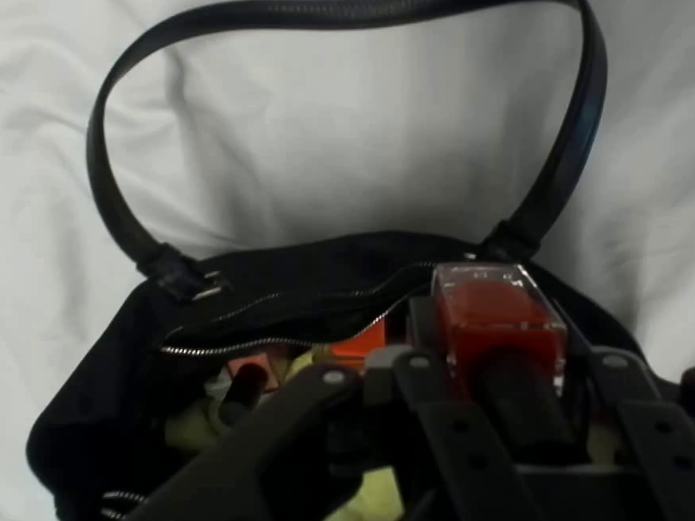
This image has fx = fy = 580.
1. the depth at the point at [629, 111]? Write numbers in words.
eleven inches
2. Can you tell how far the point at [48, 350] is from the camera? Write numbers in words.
sixteen inches
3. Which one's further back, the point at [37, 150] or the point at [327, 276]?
the point at [37, 150]
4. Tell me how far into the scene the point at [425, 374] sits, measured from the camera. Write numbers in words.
five inches
